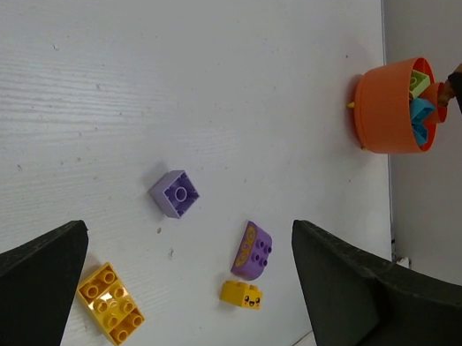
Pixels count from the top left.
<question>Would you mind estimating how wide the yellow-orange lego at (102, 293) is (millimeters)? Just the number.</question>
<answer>32</answer>
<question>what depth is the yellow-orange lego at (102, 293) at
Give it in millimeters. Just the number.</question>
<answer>266</answer>
